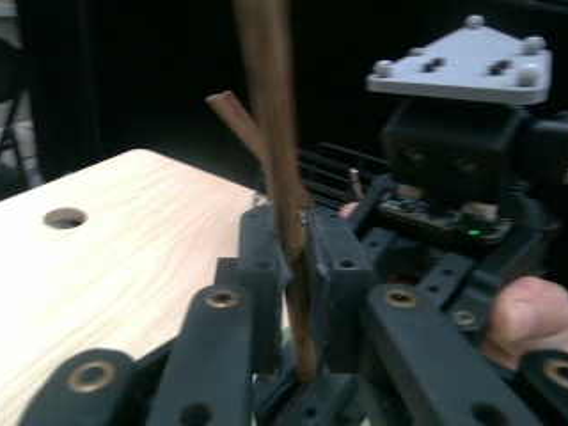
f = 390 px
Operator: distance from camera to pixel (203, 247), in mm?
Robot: 486 millimeters
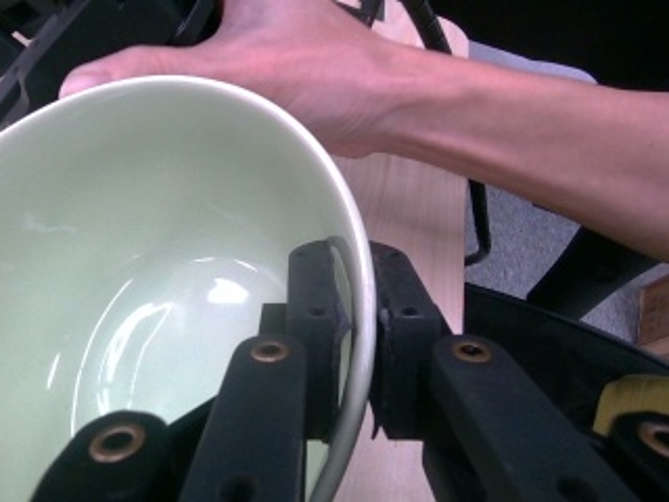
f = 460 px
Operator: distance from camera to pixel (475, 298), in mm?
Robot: 381 millimeters
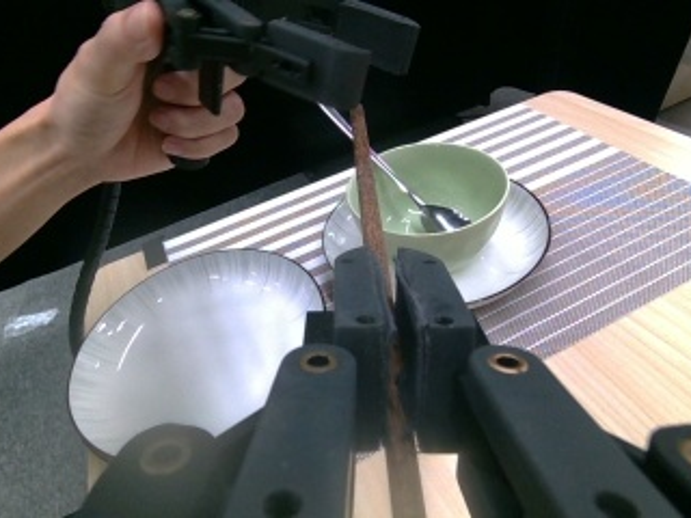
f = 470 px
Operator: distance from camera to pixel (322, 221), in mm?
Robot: 465 millimeters
